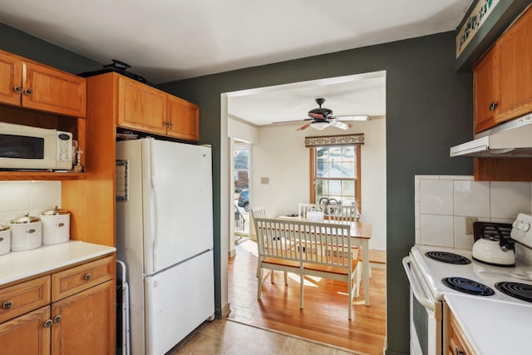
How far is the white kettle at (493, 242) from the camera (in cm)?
142.5
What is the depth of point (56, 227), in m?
1.831
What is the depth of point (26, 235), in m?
1.682
